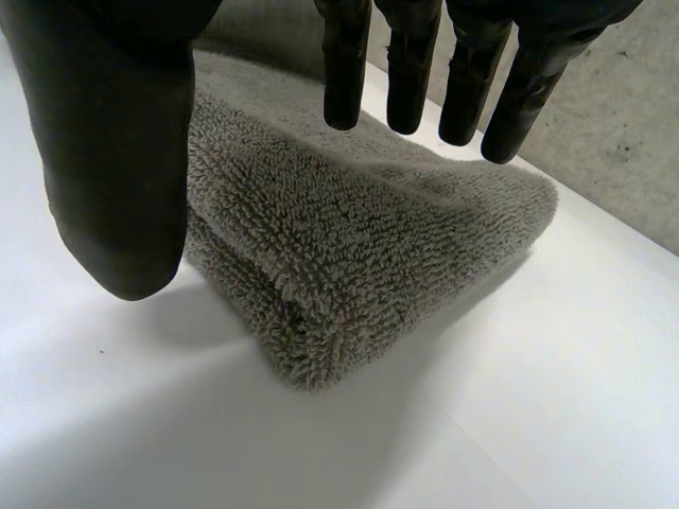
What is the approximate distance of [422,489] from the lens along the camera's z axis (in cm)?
23.0

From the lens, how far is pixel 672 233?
521 millimetres

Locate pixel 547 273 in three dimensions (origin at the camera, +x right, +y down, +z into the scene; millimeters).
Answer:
(210, 22, 412)

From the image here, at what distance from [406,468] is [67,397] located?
0.617 ft

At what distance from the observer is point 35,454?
0.646 feet

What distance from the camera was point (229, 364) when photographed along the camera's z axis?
25.5cm

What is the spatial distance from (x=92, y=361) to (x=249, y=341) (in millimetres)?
89

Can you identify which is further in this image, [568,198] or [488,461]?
[568,198]

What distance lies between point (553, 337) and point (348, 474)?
21.8 centimetres

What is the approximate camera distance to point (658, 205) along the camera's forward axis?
0.524 meters

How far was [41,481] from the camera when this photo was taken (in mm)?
190

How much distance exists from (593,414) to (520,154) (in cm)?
41.8

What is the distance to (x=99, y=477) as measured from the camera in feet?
0.646

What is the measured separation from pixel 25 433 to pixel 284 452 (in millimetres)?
128

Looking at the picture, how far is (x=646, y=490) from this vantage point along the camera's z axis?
0.264 metres

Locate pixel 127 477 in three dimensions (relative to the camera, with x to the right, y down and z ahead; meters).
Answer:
(-0.101, 0.110, 0.200)

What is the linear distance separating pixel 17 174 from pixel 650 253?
65.6 cm

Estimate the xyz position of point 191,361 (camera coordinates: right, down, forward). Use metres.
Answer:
(-0.086, 0.066, 0.250)

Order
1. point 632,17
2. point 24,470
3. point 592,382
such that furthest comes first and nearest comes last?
1. point 632,17
2. point 592,382
3. point 24,470

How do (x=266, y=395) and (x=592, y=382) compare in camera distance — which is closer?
(x=266, y=395)

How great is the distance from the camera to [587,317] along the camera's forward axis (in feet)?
1.244

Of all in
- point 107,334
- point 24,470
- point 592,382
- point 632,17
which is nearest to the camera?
point 24,470

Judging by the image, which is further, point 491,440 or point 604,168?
point 604,168
